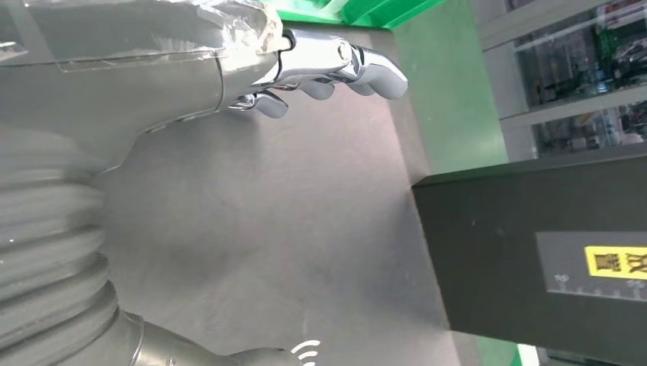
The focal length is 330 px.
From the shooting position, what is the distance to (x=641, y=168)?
190 millimetres

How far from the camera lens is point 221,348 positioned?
0.157 metres
